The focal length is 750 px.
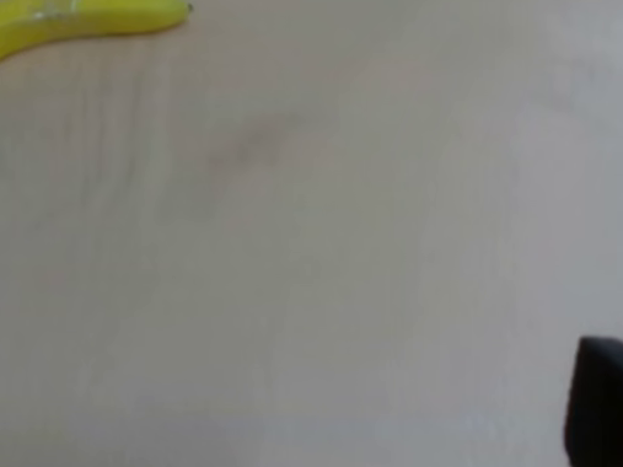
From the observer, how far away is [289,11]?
1.865 feet

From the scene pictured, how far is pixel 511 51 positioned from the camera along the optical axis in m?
0.535

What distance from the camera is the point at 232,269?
1.439ft

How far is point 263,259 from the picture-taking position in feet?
1.450

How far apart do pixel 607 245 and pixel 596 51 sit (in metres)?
0.165

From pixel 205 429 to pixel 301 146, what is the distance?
0.640 ft

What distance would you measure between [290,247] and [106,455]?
5.99 inches

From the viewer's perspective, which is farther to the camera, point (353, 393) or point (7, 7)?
point (7, 7)

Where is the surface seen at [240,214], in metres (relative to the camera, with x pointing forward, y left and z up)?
(0.462, 0.044, 0.012)

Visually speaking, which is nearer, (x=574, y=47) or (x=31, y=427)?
(x=31, y=427)

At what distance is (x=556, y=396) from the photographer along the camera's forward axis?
0.389 metres

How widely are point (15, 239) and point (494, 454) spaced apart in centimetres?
30.1

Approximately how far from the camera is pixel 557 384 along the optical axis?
392mm

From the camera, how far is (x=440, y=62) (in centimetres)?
53.2

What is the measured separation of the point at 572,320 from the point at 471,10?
0.853ft

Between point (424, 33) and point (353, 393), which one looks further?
point (424, 33)

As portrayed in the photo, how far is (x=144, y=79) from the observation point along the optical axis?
53.4 centimetres

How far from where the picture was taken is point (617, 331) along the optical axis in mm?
408

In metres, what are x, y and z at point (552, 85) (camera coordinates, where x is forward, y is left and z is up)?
(0.514, -0.163, 0.100)

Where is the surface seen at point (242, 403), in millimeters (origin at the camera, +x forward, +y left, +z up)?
(392, 36, -88)

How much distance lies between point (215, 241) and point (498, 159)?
185 millimetres
